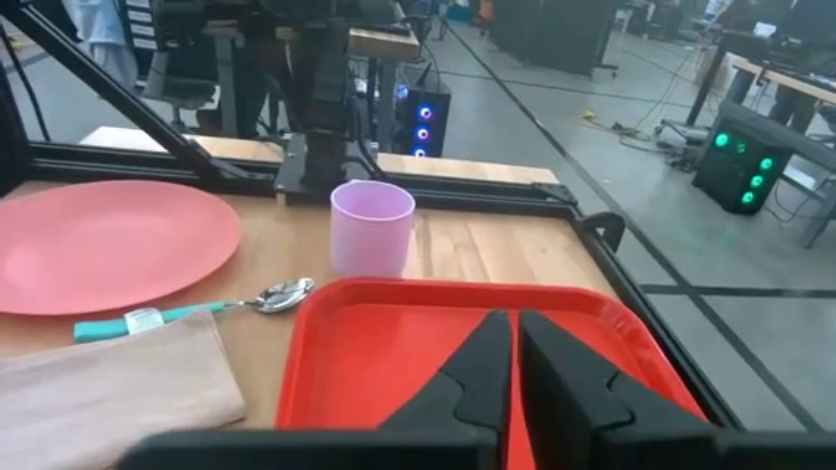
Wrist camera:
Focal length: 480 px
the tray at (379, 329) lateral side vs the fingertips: left
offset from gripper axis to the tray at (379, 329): left by 98 millimetres / down by 168 millimetres
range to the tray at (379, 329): 463 millimetres
